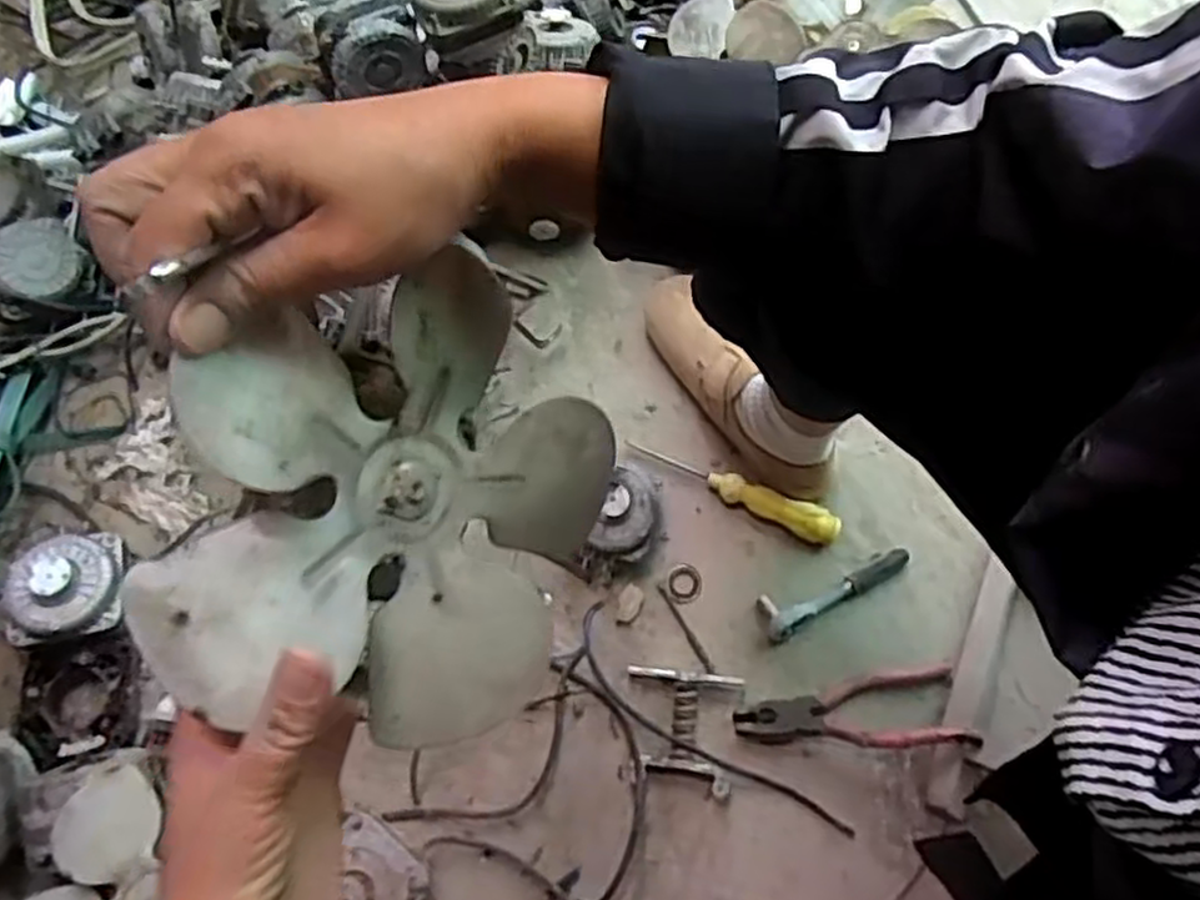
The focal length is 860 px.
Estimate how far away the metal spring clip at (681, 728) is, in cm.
72.0
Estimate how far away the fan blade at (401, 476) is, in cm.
32.1
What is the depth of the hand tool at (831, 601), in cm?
77.6
